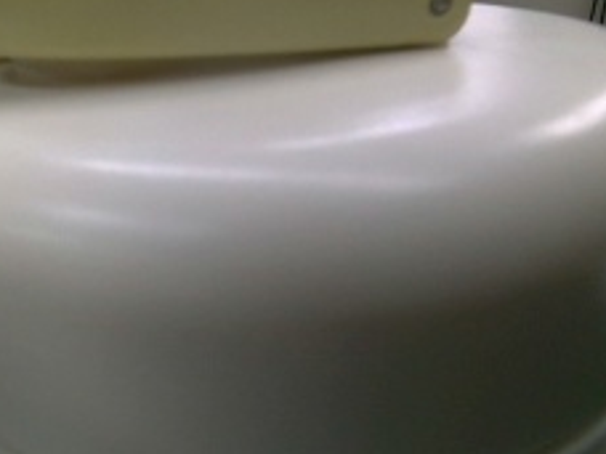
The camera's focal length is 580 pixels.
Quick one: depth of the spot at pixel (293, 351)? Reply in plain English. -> About 0.04 m from the camera.
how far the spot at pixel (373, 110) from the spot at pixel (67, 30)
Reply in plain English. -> roughly 0.03 m
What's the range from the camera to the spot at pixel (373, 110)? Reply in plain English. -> Around 0.05 m.
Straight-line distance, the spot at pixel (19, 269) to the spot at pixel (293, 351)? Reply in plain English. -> approx 0.02 m
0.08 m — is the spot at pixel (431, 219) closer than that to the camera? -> Yes
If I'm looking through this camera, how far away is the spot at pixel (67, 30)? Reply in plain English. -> Roughly 0.05 m.
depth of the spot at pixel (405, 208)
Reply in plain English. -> That's 0.04 m.
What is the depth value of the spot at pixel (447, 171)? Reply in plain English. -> I'd say 0.05 m.
